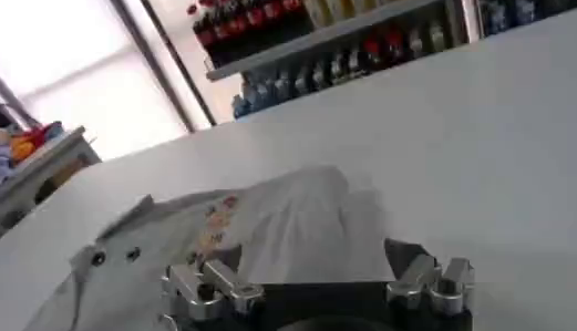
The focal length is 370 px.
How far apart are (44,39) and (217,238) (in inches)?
102.08

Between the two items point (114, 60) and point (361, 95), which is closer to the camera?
point (361, 95)

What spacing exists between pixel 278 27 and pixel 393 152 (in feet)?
3.58

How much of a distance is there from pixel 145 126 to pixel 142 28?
2.231 ft

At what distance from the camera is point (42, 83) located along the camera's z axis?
8.353 feet

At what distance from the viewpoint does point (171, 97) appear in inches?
90.00

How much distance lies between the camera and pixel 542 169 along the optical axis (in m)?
0.25

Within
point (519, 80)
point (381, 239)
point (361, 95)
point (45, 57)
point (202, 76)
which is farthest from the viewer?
point (45, 57)

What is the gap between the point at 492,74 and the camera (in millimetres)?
393

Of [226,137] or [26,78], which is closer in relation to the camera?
[226,137]

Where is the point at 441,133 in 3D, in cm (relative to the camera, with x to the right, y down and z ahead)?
(14.6, -3.0, 34.3)

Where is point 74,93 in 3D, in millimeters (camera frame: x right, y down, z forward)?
(-1435, -482, 2530)

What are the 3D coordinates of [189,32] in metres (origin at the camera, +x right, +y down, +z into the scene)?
(-0.532, -0.718, 2.025)

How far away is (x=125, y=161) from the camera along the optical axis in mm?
704

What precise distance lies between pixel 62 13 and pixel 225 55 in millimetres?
1412

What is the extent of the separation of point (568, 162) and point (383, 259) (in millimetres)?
149

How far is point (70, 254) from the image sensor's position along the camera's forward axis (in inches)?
18.42

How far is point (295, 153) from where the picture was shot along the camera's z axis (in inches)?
17.22

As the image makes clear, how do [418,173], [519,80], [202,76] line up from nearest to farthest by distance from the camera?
[418,173] < [519,80] < [202,76]

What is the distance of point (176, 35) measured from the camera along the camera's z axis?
2.07 m

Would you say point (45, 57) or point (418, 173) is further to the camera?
point (45, 57)

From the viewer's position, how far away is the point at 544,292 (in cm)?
18.4

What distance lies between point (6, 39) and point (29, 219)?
237.0 cm
